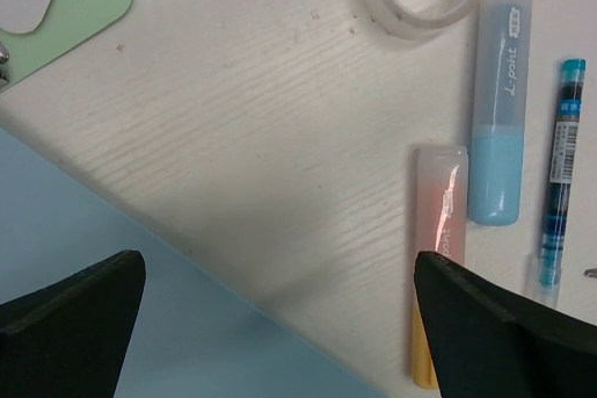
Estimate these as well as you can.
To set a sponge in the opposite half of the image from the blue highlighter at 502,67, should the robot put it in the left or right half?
left

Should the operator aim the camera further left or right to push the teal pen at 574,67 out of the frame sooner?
left

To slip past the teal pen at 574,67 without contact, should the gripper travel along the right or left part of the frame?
left

